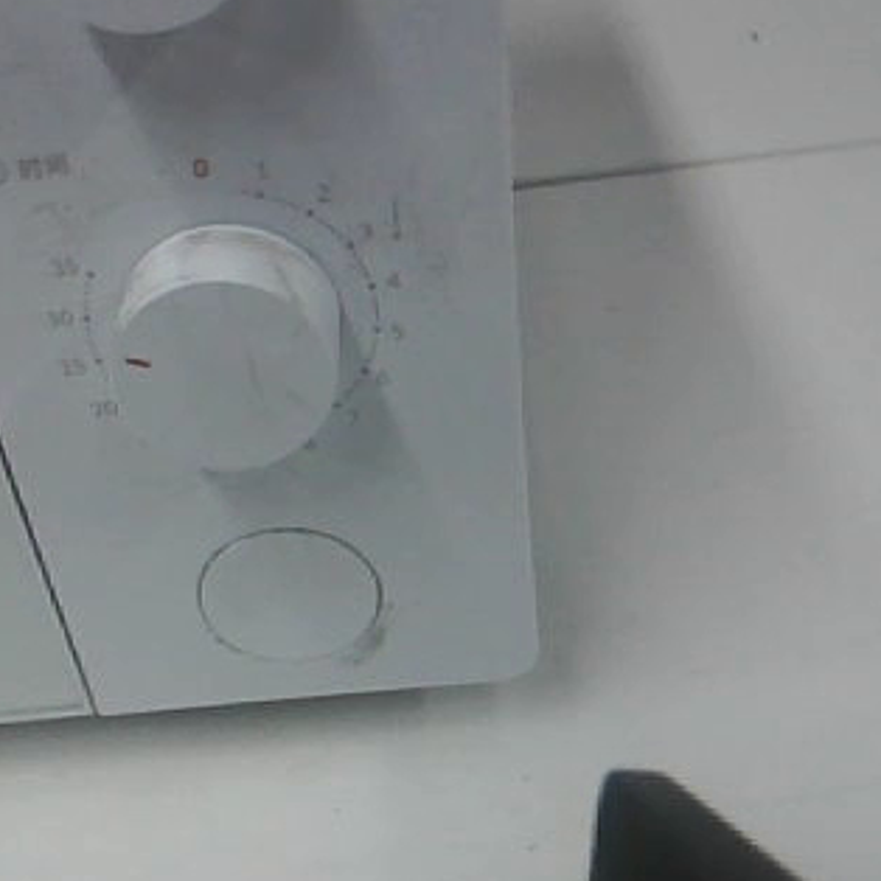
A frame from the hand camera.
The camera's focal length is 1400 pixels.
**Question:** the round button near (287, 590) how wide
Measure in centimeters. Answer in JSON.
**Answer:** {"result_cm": 3.4}

